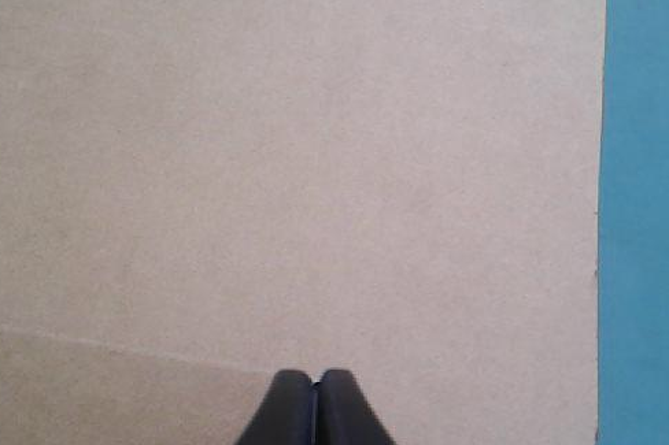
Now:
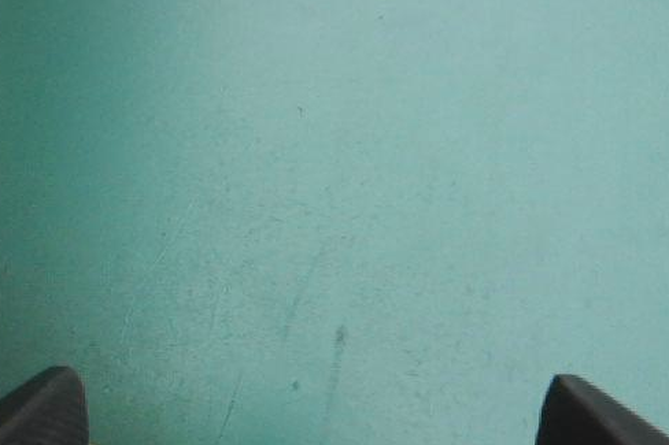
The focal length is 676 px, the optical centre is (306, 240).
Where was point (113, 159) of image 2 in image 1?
out of view
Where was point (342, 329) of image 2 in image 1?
out of view
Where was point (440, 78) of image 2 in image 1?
out of view
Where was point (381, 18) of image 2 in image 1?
out of view
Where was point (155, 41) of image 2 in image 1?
out of view
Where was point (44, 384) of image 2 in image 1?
on the gripper
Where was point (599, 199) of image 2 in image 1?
out of view
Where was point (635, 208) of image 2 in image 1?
out of view
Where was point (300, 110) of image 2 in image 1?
out of view
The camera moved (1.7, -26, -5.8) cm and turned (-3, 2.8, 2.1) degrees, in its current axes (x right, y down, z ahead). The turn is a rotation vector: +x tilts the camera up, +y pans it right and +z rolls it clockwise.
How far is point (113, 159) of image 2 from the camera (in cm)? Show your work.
Match in image 1: out of view, so can't triangulate
Estimated depth ≈ 40.8 cm
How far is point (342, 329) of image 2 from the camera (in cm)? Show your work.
Match in image 1: out of view, so can't triangulate
Estimated depth ≈ 38.8 cm
